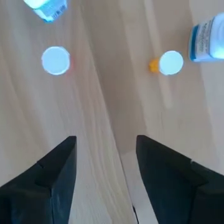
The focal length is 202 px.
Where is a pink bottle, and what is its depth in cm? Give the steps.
Location: (55, 61)
Edge pixels: (55, 46), (55, 75)
Apparent size = 75 - 46 = 29 px
Real size ~ 2.7 cm
Distance from the camera = focal length * real size / apparent size = 202 * 2.7 / 29 = 18.8 cm
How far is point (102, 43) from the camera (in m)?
0.290
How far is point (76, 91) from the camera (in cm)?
25.8
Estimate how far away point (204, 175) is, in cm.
6.4
